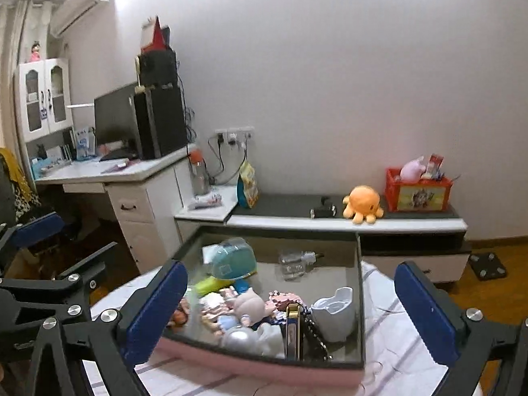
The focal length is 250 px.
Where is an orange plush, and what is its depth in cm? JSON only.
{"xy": [362, 202], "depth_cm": 107.0}
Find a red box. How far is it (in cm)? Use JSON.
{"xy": [425, 195], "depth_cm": 108.2}
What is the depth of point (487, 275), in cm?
106.3
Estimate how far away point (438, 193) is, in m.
1.065
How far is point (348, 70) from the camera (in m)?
1.125
